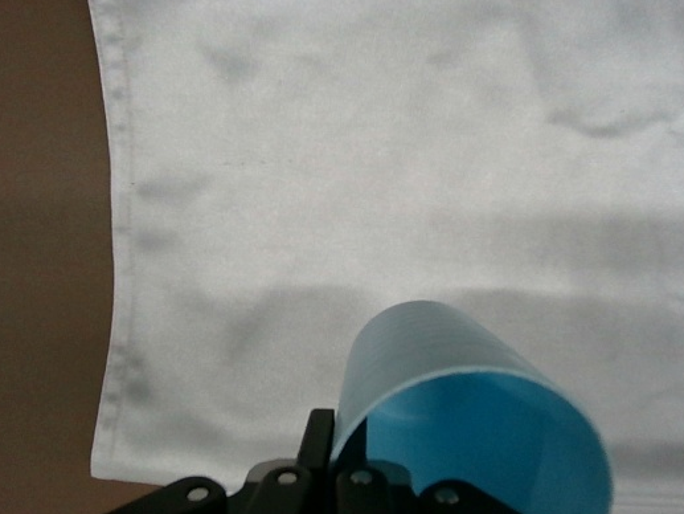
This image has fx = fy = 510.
- How far is the cup seen at (471, 435) to point (119, 160)? Roughly is fine.
- 22 cm
- the depth at point (586, 215)? Roughly is fine.
- 26 cm
- Which one is farther, camera-wise: point (119, 160) or the cup seen at (471, 435)?
- point (119, 160)
- Is the gap between the camera and point (180, 343) smaller than 60 cm?
- yep
